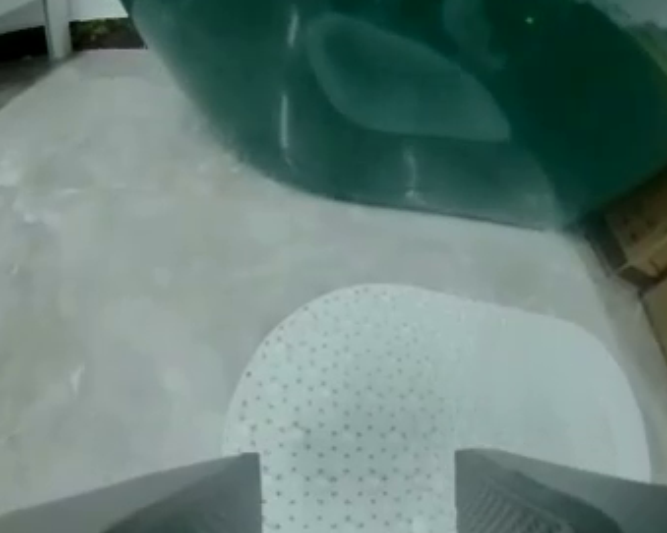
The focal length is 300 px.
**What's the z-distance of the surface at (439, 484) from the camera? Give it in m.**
0.217 m

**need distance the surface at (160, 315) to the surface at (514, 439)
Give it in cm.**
40.6 cm

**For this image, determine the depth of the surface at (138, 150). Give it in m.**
0.427 m

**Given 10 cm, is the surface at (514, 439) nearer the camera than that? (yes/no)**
no

